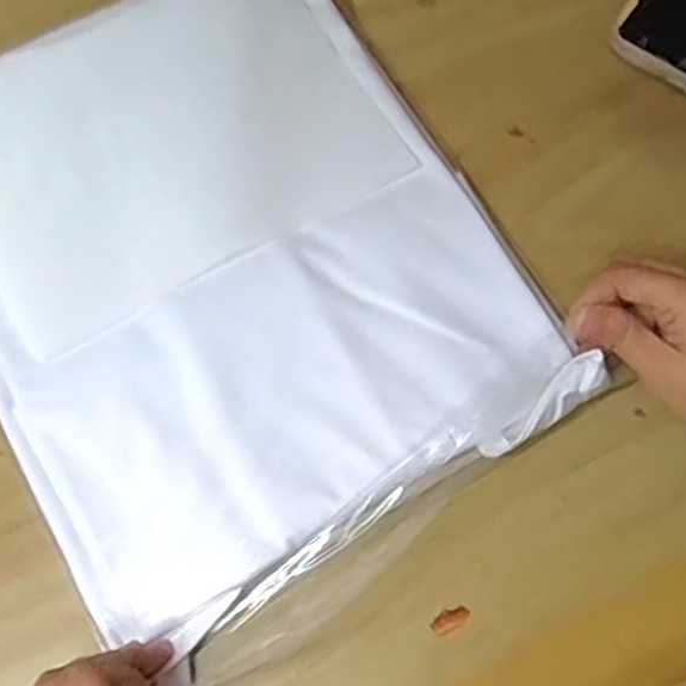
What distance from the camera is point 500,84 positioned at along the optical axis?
49.2 cm

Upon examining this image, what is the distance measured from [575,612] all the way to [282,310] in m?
0.201

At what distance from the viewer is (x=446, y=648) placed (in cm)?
38.0

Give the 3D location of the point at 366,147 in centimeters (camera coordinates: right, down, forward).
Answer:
(1.3, -10.3, 46.2)

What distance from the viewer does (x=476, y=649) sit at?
380mm

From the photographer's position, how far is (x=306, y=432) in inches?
15.84

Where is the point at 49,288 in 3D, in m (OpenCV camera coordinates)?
(-0.145, -0.026, 0.436)

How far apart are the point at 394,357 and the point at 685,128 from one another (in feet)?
0.707

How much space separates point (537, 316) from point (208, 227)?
0.173 metres

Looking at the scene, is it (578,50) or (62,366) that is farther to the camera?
(578,50)

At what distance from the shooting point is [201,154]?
1.520 feet

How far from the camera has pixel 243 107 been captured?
47.2 cm

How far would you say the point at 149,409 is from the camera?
405 mm

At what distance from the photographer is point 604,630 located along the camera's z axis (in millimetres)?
382

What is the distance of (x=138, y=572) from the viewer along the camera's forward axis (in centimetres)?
38.7

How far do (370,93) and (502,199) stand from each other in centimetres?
9.3

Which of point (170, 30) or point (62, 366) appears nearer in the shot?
point (62, 366)

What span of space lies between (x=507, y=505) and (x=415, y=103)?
0.770 feet

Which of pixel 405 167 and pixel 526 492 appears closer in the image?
pixel 526 492

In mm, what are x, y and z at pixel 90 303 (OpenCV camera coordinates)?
(-124, -19, 431)

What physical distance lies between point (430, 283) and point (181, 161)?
14.7 cm
